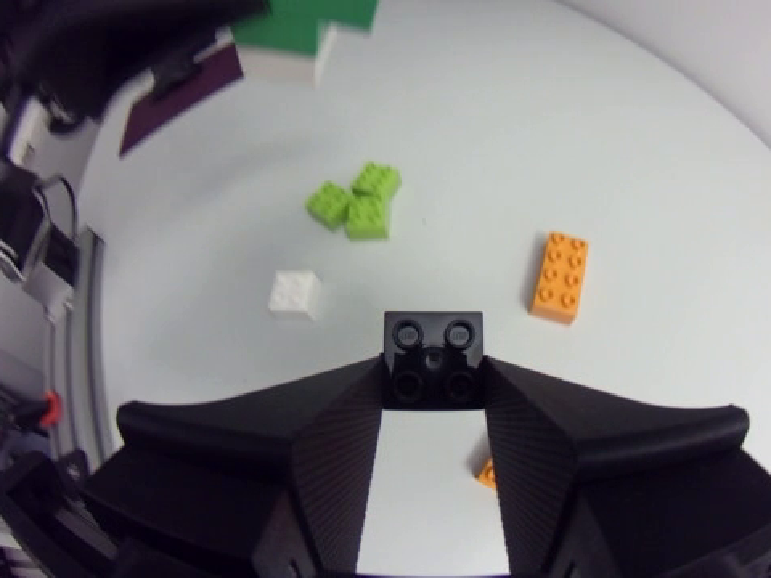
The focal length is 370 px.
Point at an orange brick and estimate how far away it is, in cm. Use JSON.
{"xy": [561, 273], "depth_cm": 24.7}
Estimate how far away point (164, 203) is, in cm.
34.0
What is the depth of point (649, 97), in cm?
39.1
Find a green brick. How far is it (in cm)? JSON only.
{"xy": [376, 183], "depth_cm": 29.5}
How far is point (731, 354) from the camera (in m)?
0.223
